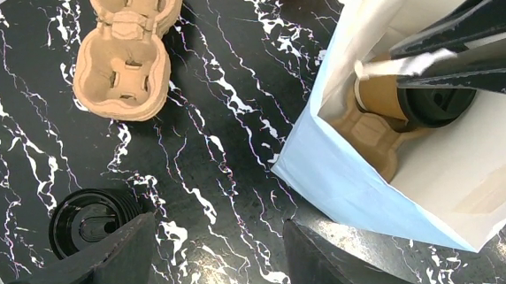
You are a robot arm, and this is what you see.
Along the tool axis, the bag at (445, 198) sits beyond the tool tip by 6.8cm.
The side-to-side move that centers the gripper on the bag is 16.0cm right.
